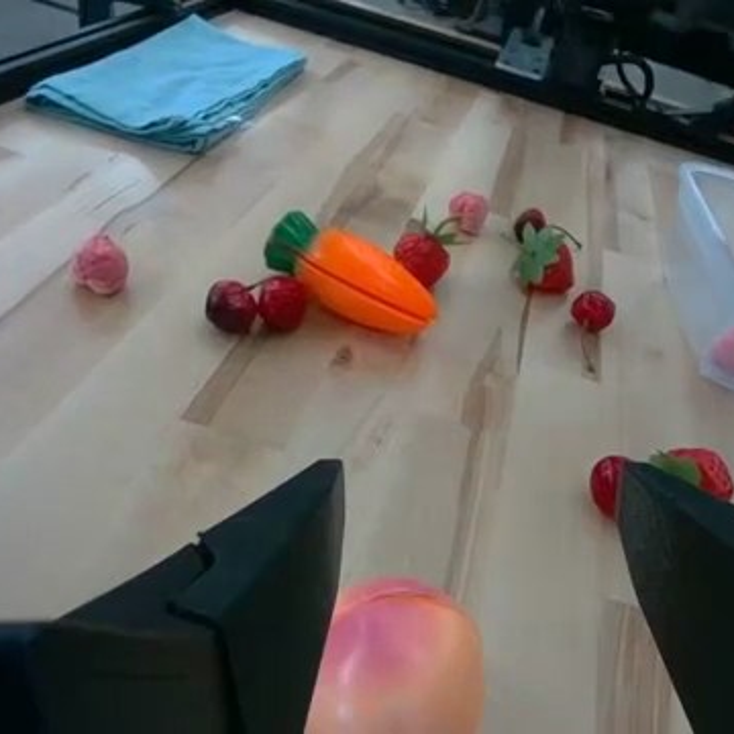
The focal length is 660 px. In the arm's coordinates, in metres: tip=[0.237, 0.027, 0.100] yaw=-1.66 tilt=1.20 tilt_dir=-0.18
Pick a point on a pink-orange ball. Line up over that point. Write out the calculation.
Pink-orange ball: at (394, 651)
Going straight down, the gripper lands at: (379, 723)
Gap right in the picture ≈ 0.002 m
Gap up in the picture ≈ 0.017 m
Picture right, in the arm's axes = (cos(yaw), sin(yaw)) = (cos(-1.66), sin(-1.66)) = (-0.089, -0.996)
Picture up, in the arm's axes = (-sin(yaw), cos(yaw)) = (0.996, -0.089)
Move = gap right × picture right + gap up × picture up = 0.002 × (-0.089, -0.996) + 0.017 × (0.996, -0.089) = (0.017, -0.004) m
New position = tip + move = (0.237, 0.027) + (0.017, -0.004) = (0.254, 0.023) m
Distance to move = √(0.017² + (-0.004)²) = 0.017 m
Lined up before moving (within 0.02 m)? 0.017 < 0.02, so yes
